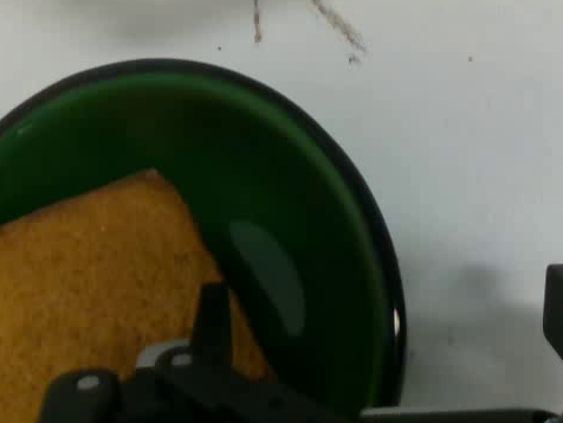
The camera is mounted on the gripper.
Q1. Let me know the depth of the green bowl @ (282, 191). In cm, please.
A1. 21.1 cm

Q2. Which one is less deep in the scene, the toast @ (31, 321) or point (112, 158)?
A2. The toast @ (31, 321)

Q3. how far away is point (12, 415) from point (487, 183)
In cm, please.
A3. 14.5 cm

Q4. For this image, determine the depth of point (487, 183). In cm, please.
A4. 21.6 cm

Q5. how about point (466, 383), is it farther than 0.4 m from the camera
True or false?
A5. False

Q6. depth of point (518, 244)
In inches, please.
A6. 8.4 in

